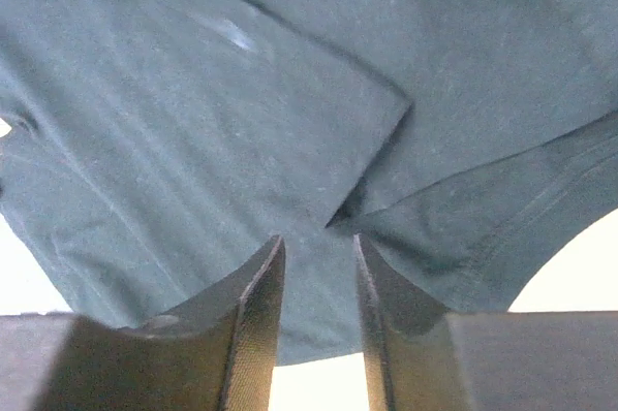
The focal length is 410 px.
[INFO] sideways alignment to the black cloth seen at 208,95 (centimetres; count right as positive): -6.3
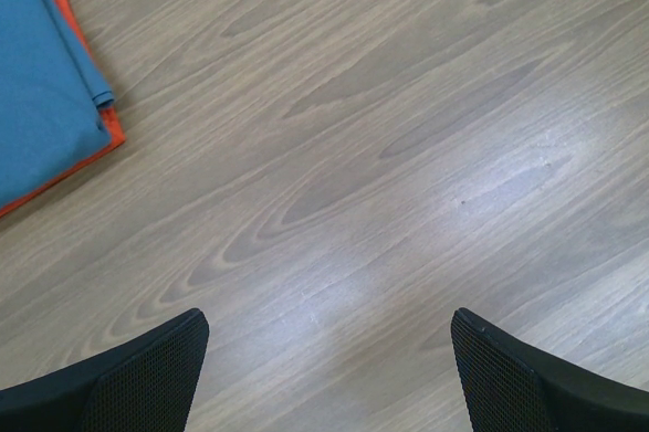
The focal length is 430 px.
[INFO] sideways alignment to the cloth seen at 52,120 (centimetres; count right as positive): -21.8
